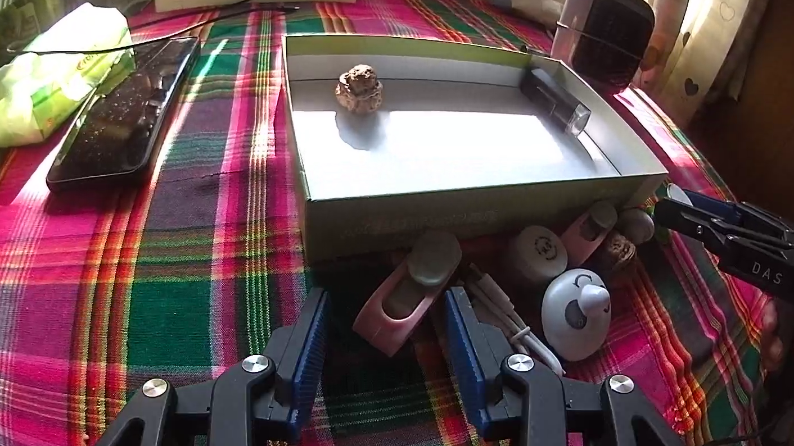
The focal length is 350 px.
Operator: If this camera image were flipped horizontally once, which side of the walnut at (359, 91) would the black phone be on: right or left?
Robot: right
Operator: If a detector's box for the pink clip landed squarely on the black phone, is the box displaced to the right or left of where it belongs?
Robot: left
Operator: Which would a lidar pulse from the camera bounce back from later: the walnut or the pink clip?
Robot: the walnut
